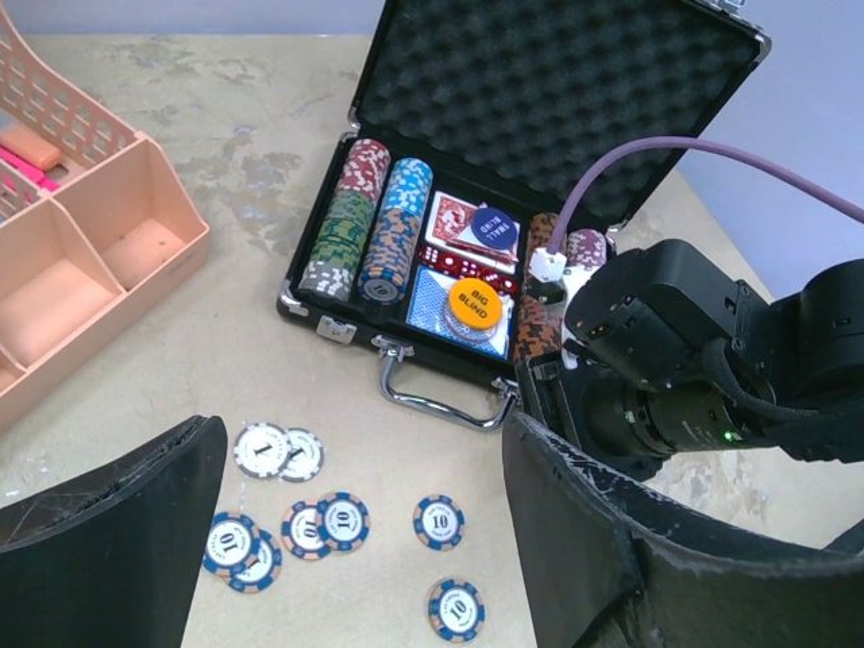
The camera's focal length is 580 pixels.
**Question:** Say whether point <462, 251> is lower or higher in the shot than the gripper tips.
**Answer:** Higher

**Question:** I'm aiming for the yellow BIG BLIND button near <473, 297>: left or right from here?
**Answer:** Right

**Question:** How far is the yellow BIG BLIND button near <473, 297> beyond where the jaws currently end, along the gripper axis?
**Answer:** Approximately 271 millimeters

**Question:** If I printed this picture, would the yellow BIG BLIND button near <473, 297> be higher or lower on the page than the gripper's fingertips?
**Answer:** Higher

